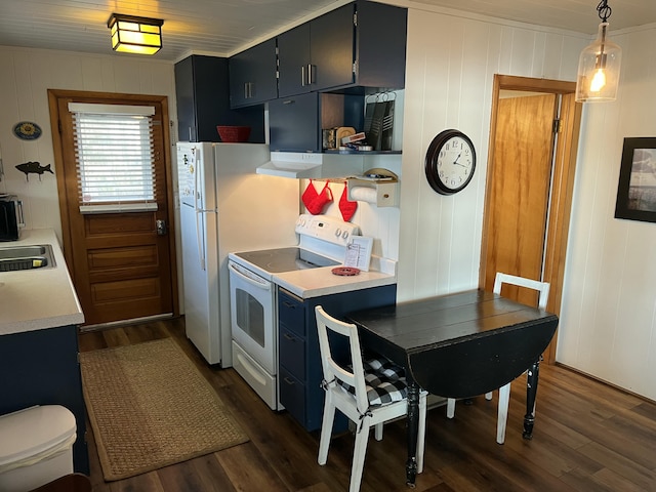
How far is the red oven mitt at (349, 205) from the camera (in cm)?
328.3
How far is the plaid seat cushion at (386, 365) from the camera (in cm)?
255.5
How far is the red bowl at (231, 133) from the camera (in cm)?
362.1
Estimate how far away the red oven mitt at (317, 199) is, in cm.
353.0
